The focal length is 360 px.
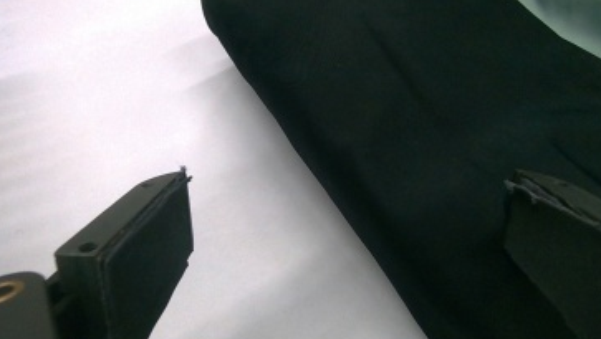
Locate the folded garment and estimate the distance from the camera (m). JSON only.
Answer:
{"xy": [419, 131], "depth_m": 0.136}

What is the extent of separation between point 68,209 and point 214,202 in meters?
0.066

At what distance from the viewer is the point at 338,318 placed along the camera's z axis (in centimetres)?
12.9

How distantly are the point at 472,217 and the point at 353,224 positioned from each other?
0.159 feet

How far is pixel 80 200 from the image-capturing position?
16.6 cm

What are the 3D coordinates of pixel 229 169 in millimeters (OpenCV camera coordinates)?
(-34, 0, 173)

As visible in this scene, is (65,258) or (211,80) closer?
(65,258)

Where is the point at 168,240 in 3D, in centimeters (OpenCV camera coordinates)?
(-3.2, 1.7, 8.6)

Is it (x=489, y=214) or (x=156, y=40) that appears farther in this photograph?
(x=156, y=40)

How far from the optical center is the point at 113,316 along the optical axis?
6.4 centimetres

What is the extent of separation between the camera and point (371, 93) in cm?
14.9

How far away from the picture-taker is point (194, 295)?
0.136 m

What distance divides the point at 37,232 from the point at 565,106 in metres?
0.234

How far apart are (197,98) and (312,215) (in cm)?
10.1

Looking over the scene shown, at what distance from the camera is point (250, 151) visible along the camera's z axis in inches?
7.06

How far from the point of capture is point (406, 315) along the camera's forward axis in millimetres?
128

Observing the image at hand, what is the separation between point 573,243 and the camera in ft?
0.221

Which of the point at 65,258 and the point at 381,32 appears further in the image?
the point at 381,32
